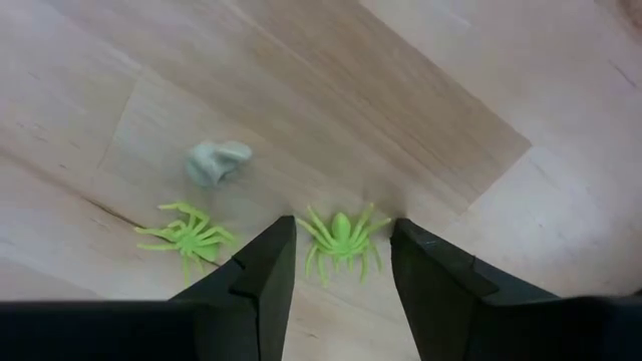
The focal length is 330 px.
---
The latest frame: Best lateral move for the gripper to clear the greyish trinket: right.
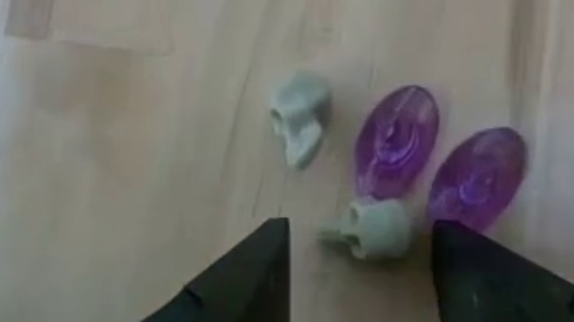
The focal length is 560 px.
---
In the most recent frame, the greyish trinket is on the right.
